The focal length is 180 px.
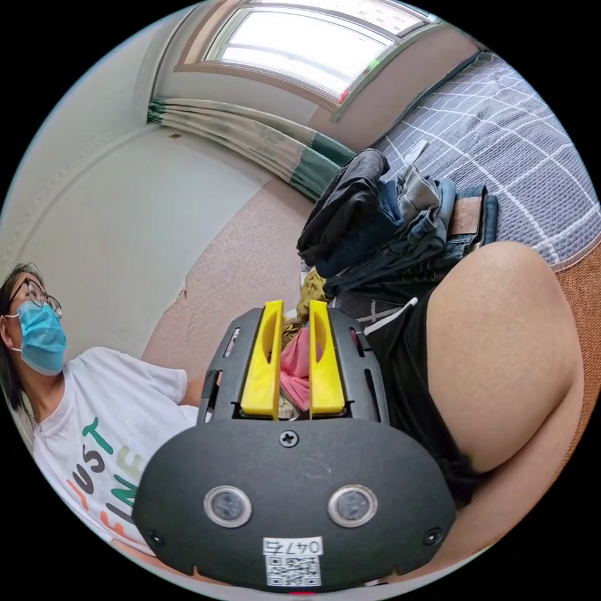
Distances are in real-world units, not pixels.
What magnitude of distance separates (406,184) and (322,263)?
0.222m

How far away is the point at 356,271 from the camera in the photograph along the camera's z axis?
0.354m

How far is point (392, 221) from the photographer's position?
0.215 metres

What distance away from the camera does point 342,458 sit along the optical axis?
3.9cm

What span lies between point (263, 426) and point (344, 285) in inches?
15.73

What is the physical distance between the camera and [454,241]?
206mm

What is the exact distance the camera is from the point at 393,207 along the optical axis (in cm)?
23.2

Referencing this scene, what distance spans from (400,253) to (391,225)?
0.062 m

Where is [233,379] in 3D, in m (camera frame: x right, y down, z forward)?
(-0.029, 0.032, 0.067)

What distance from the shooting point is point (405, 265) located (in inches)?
10.66

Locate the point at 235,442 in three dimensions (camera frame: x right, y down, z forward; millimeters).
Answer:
(-20, 42, 42)

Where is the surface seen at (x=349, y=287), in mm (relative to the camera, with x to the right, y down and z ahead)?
(115, -40, 416)

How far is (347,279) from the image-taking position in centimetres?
39.0

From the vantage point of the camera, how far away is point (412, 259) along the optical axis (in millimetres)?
254

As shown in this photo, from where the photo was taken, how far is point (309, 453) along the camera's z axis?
4.0 cm
